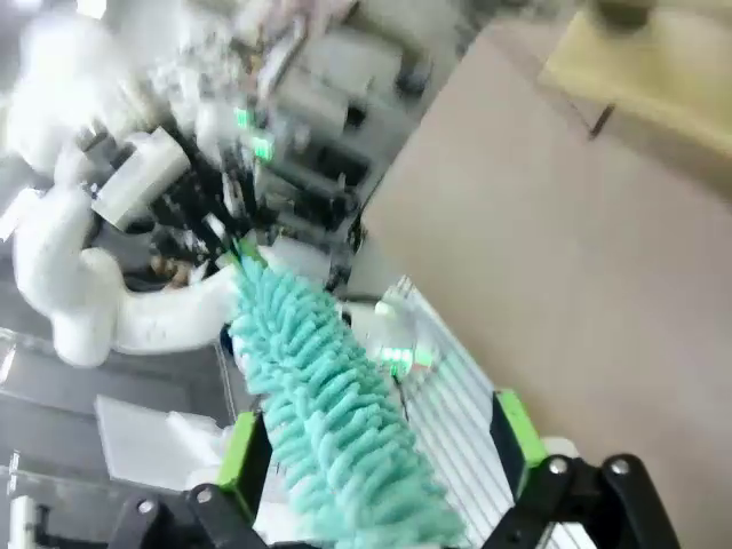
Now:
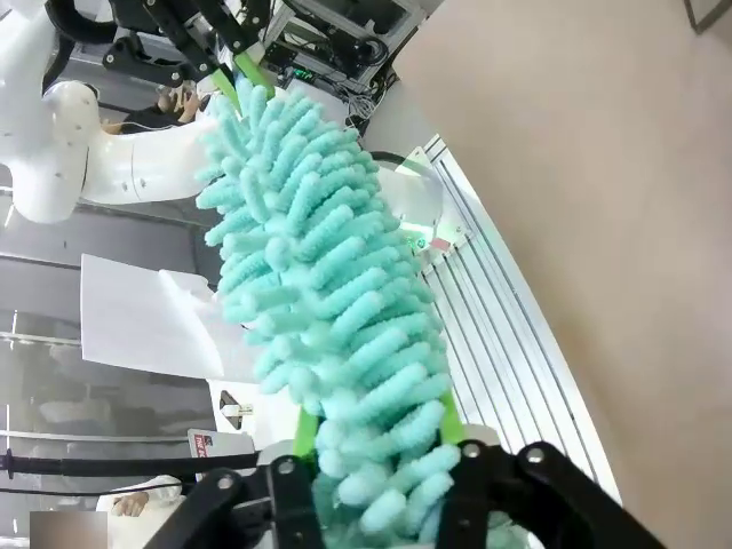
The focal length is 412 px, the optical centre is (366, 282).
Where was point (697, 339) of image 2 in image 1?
[629, 383]
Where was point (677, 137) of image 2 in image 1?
[585, 231]
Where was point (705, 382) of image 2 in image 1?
[645, 414]
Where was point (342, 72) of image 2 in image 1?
[321, 226]
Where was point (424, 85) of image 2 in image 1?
[388, 232]
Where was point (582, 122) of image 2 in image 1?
[511, 240]
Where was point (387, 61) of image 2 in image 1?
[360, 211]
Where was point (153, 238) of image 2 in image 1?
[154, 392]
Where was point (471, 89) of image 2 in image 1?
[425, 231]
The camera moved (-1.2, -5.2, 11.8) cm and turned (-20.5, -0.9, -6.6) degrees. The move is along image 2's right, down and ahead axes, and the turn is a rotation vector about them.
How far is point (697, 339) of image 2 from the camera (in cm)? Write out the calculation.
Match in image 1: (629, 383)
Lens distortion: too large to triangulate
Depth by eye ≈ 30.9 cm
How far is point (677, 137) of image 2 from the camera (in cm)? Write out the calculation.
Match in image 1: (585, 231)
Lens distortion: too large to triangulate
Depth by eye ≈ 33.4 cm
